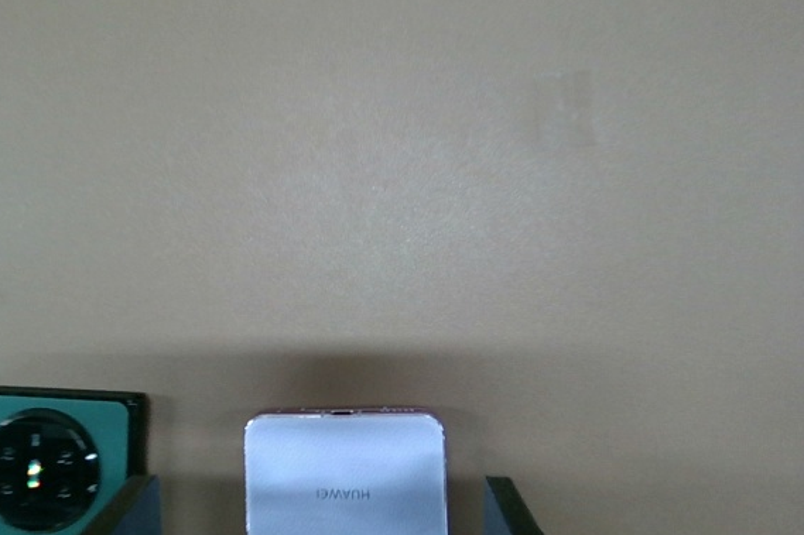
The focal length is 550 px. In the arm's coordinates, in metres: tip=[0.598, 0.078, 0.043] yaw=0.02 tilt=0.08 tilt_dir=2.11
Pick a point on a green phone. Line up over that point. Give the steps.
Green phone: pixel (34, 483)
Where the gripper would land: (328, 465)
Offset right in the image ≈ -0.113 m
Offset up in the image ≈ -0.012 m
Image right, in the arm's axes = (cos(yaw), sin(yaw)) = (cos(0.02), sin(0.02)) = (1.000, 0.020)
Image up, in the arm's axes = (-sin(yaw), cos(yaw)) = (-0.020, 1.000)
Move = offset right × image right + offset up × image up = -0.113 × (1.000, 0.020) + (-0.012) × (-0.020, 1.000) = (-0.113, -0.014) m
Goal = tip + move = (0.598, 0.078) + (-0.113, -0.014) = (0.485, 0.064) m
Length of the move = √((-0.113)² + (-0.014)²) = 0.114 m
Lined up before the move (within 0.02 m)? 0.114 ≥ 0.02, so no
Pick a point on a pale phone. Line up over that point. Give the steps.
Pale phone: pixel (348, 510)
Where the gripper would land: (328, 465)
Offset right in the image ≈ 0.006 m
Offset up in the image ≈ -0.014 m
Image right, in the arm's axes = (cos(yaw), sin(yaw)) = (cos(0.02), sin(0.02)) = (1.000, 0.020)
Image up, in the arm's axes = (-sin(yaw), cos(yaw)) = (-0.020, 1.000)
Move = offset right × image right + offset up × image up = 0.006 × (1.000, 0.020) + (-0.014) × (-0.020, 1.000) = (0.006, -0.014) m
Goal = tip + move = (0.598, 0.078) + (0.006, -0.014) = (0.604, 0.064) m
Length of the move = √(0.006² + (-0.014)²) = 0.015 m
Lined up before the move (within 0.02 m)? 0.015 < 0.02, so yes
